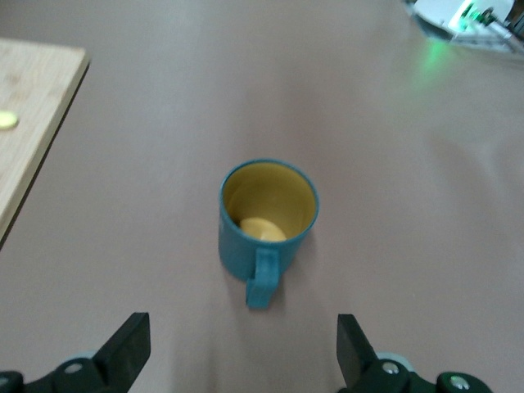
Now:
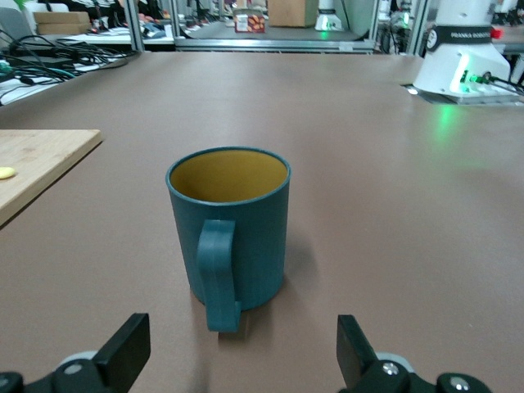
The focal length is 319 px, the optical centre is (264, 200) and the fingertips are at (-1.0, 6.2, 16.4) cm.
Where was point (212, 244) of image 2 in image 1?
[265, 272]
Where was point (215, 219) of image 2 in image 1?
[264, 248]
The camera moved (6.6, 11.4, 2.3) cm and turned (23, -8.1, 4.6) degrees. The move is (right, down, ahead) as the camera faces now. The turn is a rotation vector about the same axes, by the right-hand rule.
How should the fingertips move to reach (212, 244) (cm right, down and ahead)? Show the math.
Match in image 1: (265, 272)
Lens distortion: small
Corrected for the turn = (265, 272) rotated by (-23, 8.1, -4.6) degrees = (329, 429)
Disparity in y = 429 - 244 = 185 px
Pixels from centre = 429 - 200 = 229 px
Depth = (focal length * move down - pixels from centre * move ahead) / disparity = (319 * 11.4 - 229 * 2.3) / 185 = (3636.6 - 526.7) / 185 = 3109.9 / 185 = 16.8 cm
Right of the camera = (x - centre x) * depth / focal length = (212 - 264) * 16.8 / 319 = -2.7 cm
Down from the camera = (y - centre y) * depth / focal length = (244 - 200) * 16.8 / 319 = 2.3 cm
Offset = (right, down, depth) - fingertips = (-2.7, 2.3, 16.8) - (-1.0, 6.2, 16.4) = (-1.7, -3.9, 0.4) cm
Is that point where the fingertips would close? no
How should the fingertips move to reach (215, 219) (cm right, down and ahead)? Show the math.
Match in image 1: (264, 248)
Lens distortion: small
Corrected for the turn = (264, 248) rotated by (-23, 8.1, -4.6) degrees = (324, 395)
Disparity in y = 395 - 219 = 176 px
Pixels from centre = 395 - 200 = 195 px
Depth = (focal length * move down - pixels from centre * move ahead) / disparity = (319 * 11.4 - 195 * 2.3) / 176 = (3636.6 - 448.5) / 176 = 3188.1 / 176 = 18.1 cm
Right of the camera = (x - centre x) * depth / focal length = (215 - 264) * 18.1 / 319 = -2.8 cm
Down from the camera = (y - centre y) * depth / focal length = (219 - 200) * 18.1 / 319 = 1.1 cm
Offset = (right, down, depth) - fingertips = (-2.8, 1.1, 18.1) - (-1.0, 6.2, 16.4) = (-1.8, -5.1, 1.7) cm
Is that point where the fingertips would close? no
